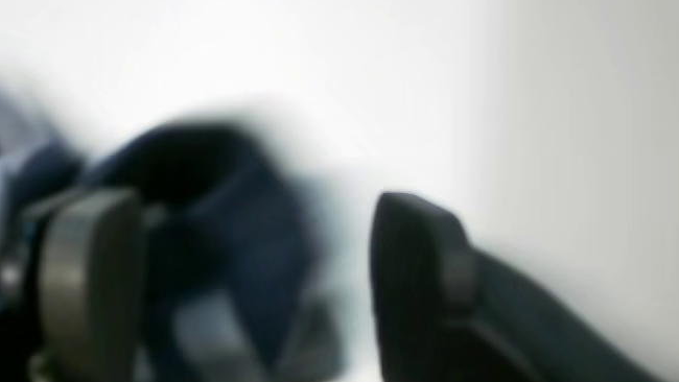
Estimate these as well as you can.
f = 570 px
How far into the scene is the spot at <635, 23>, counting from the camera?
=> Around 6.9 inches.
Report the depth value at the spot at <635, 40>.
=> The spot at <635, 40> sits about 6.8 inches away.
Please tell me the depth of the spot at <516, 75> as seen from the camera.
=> I'd estimate 6.4 inches.
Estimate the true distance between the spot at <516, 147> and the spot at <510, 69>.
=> Approximately 0.9 inches.
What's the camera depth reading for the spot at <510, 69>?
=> The camera is 6.4 inches from the spot at <510, 69>.
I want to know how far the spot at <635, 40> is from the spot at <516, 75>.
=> Roughly 1.4 inches.
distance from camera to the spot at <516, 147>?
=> Estimated at 6.0 inches.
